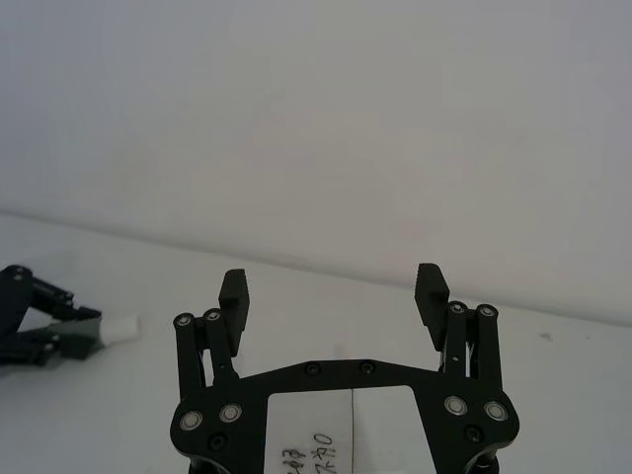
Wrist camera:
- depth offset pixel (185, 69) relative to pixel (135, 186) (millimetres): -87
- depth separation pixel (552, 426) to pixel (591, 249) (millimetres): 79
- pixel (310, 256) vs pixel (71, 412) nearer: pixel (71, 412)
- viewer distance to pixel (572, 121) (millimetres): 324
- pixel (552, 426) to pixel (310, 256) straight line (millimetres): 277
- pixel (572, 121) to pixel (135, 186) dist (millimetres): 458
